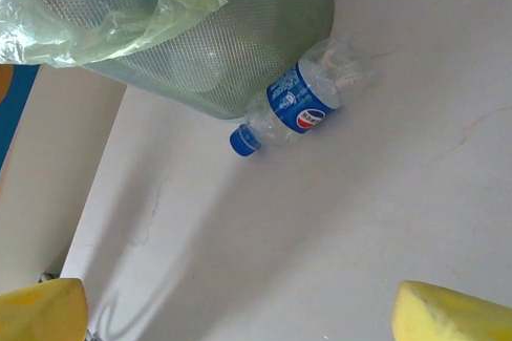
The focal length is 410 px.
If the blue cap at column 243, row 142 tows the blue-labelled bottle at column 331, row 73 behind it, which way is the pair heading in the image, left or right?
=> Left
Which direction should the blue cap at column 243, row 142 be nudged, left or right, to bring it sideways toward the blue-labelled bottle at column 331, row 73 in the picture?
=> Right
